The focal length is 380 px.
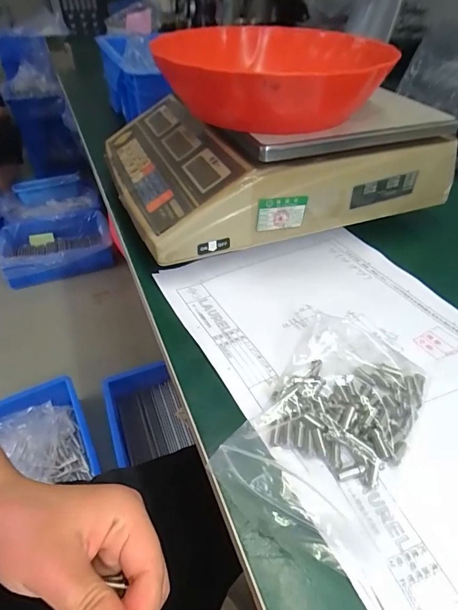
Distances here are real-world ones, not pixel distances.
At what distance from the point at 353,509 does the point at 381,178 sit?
0.286 m

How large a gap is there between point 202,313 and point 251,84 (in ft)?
0.570

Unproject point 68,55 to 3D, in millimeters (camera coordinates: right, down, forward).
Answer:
(-339, -527, 808)

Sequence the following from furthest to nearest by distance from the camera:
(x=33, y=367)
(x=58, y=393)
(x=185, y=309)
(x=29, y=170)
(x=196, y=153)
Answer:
(x=29, y=170)
(x=33, y=367)
(x=58, y=393)
(x=196, y=153)
(x=185, y=309)

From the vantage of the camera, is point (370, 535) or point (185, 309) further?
point (185, 309)

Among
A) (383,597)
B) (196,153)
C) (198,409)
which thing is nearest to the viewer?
(383,597)

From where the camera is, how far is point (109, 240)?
1.392m

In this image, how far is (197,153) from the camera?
0.362 meters

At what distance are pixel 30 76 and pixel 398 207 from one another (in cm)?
159.6

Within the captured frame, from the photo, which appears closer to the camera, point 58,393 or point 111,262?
point 58,393

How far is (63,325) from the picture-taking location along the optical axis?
1318 millimetres

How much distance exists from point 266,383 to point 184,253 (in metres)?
0.131

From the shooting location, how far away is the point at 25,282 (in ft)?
4.279

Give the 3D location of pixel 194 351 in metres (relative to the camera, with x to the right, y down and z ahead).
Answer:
(-0.026, 0.035, 0.290)

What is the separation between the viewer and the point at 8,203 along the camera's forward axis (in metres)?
1.442

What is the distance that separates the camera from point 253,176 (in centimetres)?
31.2

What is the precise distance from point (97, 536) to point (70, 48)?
0.918 metres

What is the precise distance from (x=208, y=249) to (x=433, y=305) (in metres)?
0.201

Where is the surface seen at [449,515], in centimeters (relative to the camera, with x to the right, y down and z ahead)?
(11.9, 11.3, 20.6)

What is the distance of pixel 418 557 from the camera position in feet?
0.622

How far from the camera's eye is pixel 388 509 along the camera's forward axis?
0.685 feet

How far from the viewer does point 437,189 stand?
0.394m

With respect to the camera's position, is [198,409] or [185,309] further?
[185,309]
